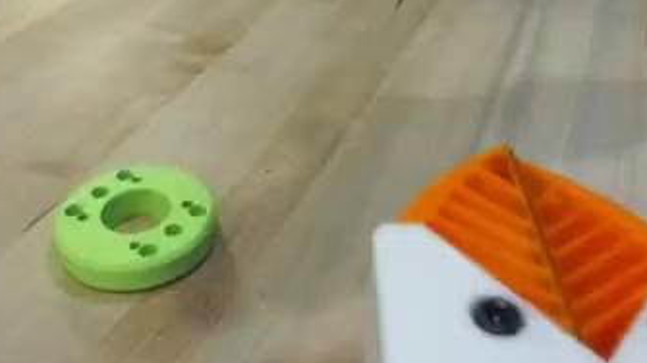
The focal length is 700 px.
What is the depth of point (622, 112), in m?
0.526
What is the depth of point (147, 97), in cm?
53.1
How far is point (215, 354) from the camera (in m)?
0.342
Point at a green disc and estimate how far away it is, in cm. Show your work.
Position in the image: (138, 219)
Edge pixels: (55, 228), (213, 228)
Size in the image = 213 - 55 = 158 px
Real size: about 8.5 cm
Distance = focal length * real size / size in the image = 700 * 8.5 / 158 = 37.7 cm
